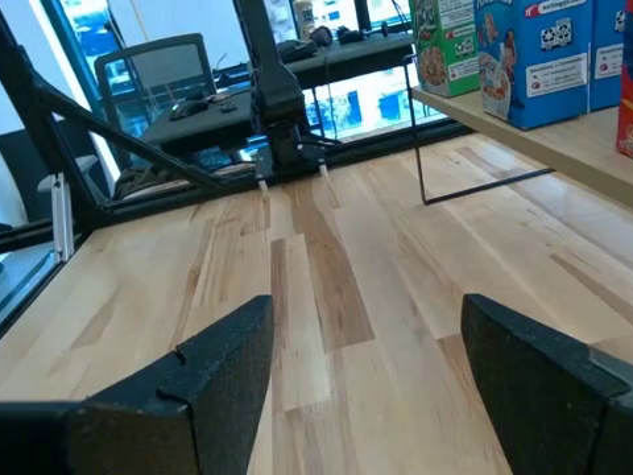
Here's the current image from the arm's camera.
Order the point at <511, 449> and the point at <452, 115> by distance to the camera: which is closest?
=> The point at <511, 449>.
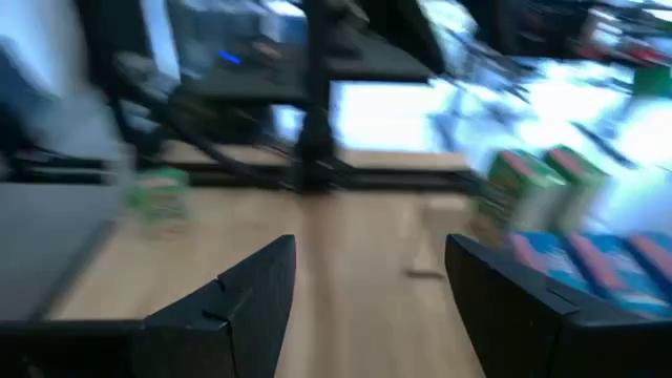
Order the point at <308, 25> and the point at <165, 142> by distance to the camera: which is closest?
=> The point at <308, 25>.
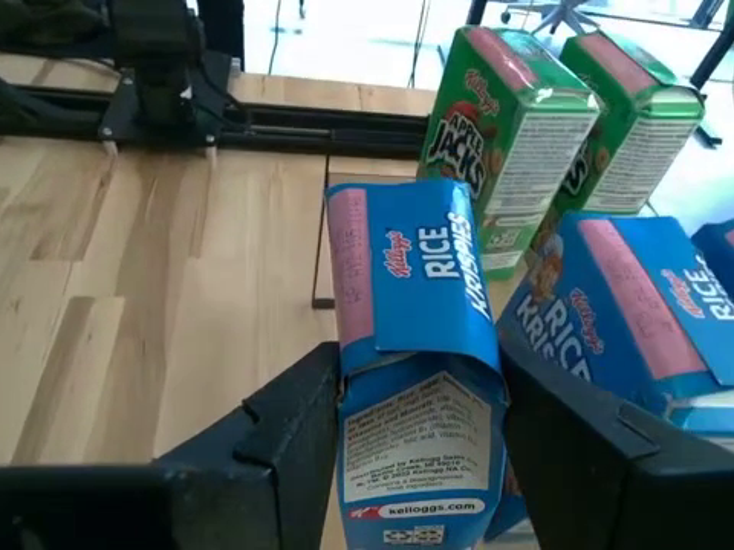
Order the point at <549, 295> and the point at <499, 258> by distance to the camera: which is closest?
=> The point at <549, 295>.
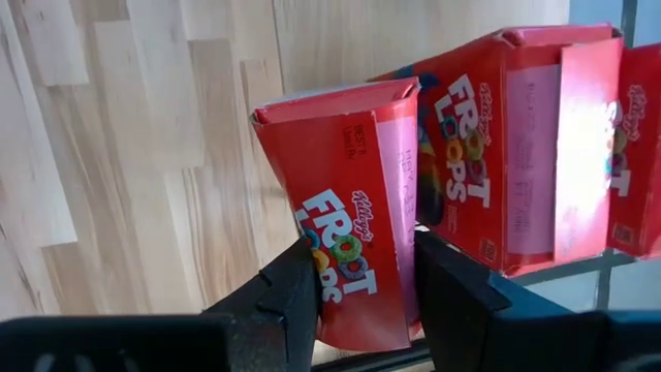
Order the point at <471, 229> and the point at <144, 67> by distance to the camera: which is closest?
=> The point at <471, 229>.
